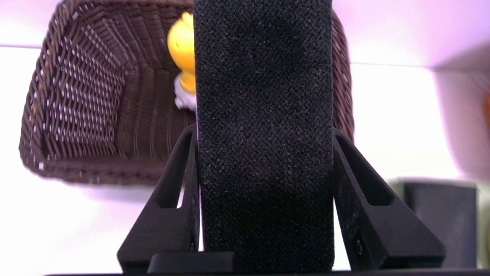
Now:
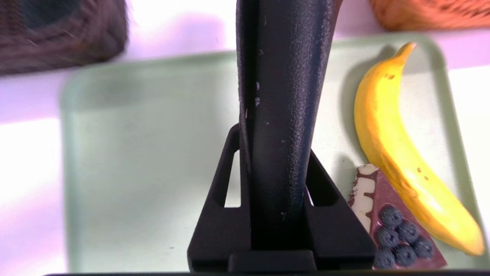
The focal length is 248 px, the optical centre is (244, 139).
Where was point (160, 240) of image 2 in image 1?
out of view
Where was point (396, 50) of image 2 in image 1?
out of view
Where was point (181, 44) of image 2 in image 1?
hidden
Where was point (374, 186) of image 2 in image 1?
out of view
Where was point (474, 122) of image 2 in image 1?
out of view
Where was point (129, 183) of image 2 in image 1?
out of view
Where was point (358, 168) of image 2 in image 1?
out of view
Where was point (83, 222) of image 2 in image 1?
out of view
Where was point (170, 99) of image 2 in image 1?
hidden
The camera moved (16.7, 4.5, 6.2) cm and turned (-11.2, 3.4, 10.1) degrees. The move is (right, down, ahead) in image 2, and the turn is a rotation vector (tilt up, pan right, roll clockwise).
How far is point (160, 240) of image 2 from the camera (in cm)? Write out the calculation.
Match in image 1: out of view, so can't triangulate
Depth ~ 23.3 cm
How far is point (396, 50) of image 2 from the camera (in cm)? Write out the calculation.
Match in image 1: out of view, so can't triangulate
Depth ~ 25.9 cm
